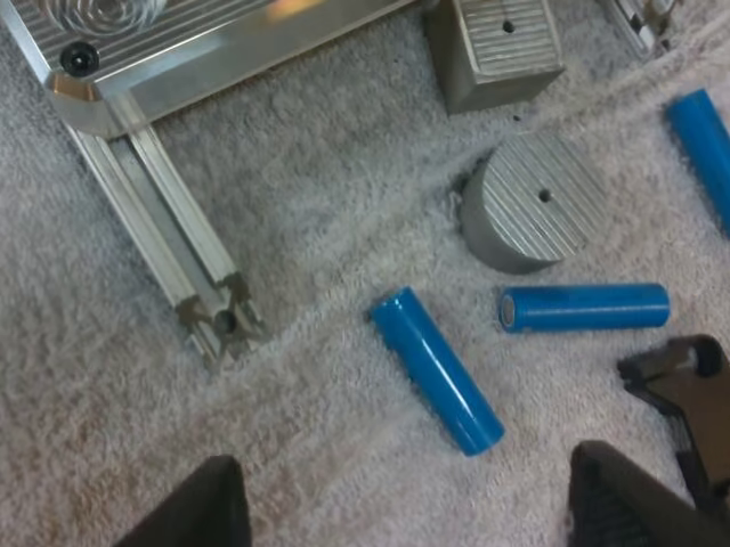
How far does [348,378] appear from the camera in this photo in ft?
0.85

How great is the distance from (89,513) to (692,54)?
1.012 feet

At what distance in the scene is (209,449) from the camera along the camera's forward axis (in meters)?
0.24

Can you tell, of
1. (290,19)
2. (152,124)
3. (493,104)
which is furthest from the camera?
(493,104)

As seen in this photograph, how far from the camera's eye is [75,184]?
24.9 centimetres

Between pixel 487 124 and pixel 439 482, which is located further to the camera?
pixel 487 124

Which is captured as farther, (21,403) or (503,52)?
(503,52)

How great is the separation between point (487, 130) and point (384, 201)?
54 millimetres

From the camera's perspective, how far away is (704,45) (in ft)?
1.04

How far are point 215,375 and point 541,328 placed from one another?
123mm

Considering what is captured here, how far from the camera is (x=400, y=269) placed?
0.27 meters

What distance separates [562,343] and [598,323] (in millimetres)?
17

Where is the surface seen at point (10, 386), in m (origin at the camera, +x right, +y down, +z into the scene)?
(-0.123, 0.034, 0.234)

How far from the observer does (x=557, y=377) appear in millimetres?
277

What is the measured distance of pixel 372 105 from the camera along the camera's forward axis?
0.914 feet

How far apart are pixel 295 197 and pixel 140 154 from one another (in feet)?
0.19

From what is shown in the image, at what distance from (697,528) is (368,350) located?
0.19 meters

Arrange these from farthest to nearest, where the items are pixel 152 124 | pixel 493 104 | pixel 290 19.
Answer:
1. pixel 493 104
2. pixel 152 124
3. pixel 290 19

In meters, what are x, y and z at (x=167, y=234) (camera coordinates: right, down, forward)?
(-0.071, -0.018, 0.234)

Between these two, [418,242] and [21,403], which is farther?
[418,242]

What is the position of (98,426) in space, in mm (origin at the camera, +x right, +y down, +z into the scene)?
(-95, 48, 238)

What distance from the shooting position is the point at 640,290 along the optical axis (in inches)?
10.87

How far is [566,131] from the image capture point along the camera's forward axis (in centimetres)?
29.5
